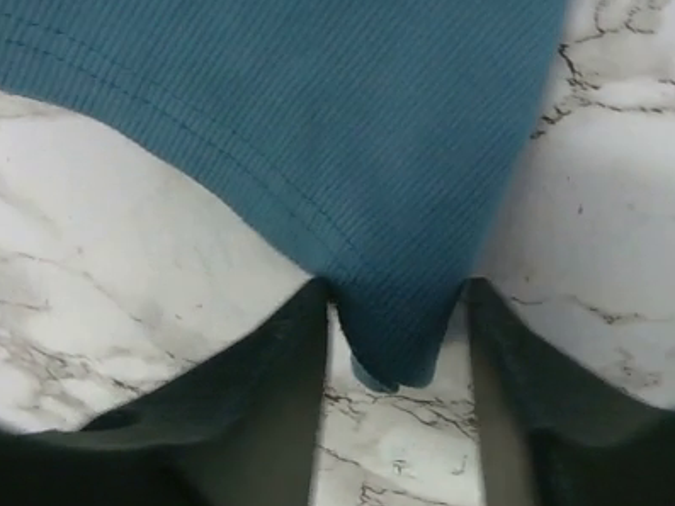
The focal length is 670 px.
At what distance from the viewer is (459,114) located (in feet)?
0.415

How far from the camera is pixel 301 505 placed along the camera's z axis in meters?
0.118

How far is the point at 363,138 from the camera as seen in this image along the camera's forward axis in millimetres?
135

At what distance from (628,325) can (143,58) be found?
119 mm

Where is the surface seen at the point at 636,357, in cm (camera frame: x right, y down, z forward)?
(6.7, 2.4, 14.4)

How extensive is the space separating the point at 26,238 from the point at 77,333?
0.113 feet

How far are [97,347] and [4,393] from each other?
2.39 inches

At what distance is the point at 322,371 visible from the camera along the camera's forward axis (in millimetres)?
138

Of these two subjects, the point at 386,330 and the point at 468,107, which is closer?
the point at 468,107

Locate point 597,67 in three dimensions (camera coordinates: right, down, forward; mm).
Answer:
(50, -36, 122)

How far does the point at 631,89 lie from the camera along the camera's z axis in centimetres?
12.1

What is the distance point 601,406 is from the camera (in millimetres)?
76

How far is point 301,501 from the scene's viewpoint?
11.7cm

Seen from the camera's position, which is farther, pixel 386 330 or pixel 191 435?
pixel 386 330

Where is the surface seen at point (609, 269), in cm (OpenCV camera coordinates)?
(5.9, 0.4, 13.8)

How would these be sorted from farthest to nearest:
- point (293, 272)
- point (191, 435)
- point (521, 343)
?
point (293, 272) > point (521, 343) > point (191, 435)

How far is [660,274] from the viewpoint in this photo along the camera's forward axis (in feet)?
0.438

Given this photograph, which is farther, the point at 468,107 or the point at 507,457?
the point at 468,107

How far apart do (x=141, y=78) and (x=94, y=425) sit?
3.45 inches

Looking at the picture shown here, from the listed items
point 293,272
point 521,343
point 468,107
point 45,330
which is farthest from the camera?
point 45,330

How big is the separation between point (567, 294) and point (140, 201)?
117mm

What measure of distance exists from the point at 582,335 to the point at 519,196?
0.119ft

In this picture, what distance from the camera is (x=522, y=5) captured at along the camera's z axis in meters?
0.116
